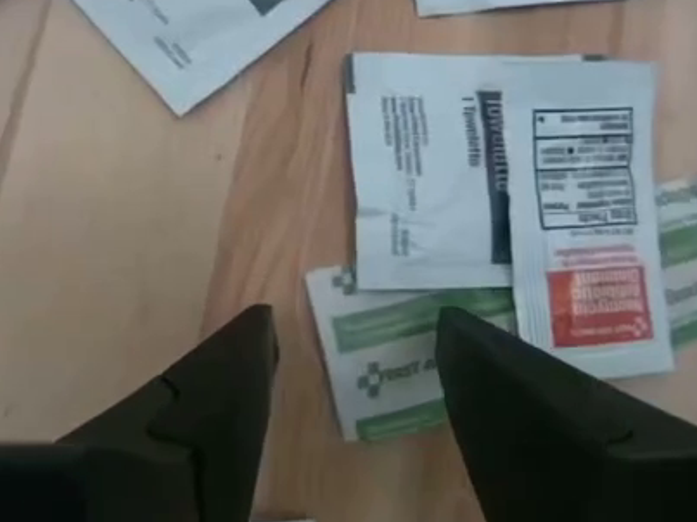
Viewing this photo the right way up, on which side of the green-and-white bandage packet near (376, 325) does the white packet near (194, 4) appear: left or right? left
To keep a tool well away from the green-and-white bandage packet near (376, 325), on which side of the white packet near (194, 4) should it wait, left or right in the image? left
